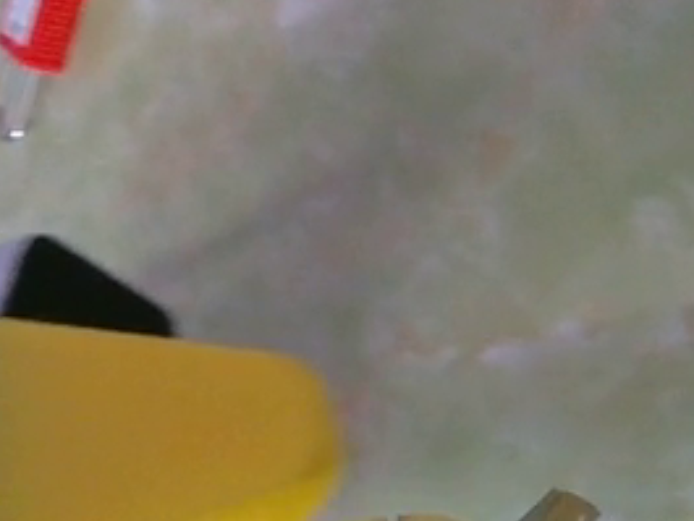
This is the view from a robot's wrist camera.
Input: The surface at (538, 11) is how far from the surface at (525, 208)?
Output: around 5.5 cm
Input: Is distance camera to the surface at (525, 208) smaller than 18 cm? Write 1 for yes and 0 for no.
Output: 0
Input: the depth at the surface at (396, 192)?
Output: around 31.6 cm
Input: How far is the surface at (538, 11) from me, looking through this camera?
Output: around 27.9 cm
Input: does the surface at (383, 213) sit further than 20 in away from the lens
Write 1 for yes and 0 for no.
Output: 0
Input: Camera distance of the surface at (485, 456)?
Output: around 28.7 cm
